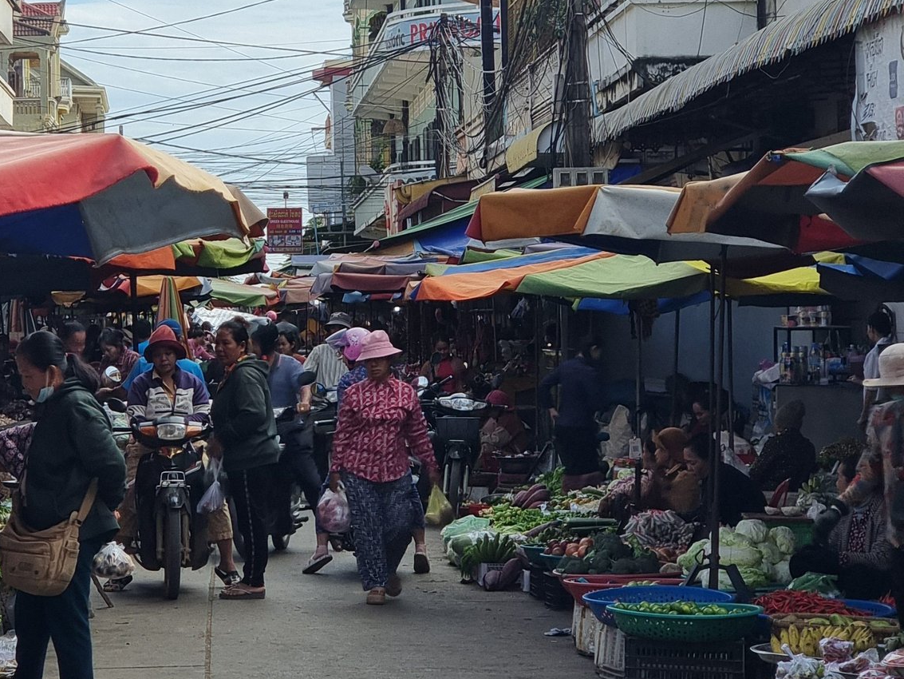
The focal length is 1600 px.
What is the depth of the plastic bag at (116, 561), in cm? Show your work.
Opposite edges: (92, 566), (134, 566)
Actual span ≈ 30.2 cm
Span in pixels = 134 - 92 = 42 px
Distance = focal length * actual span / span in pixels = 1600 * 30.2 / 42 = 1150.5 cm
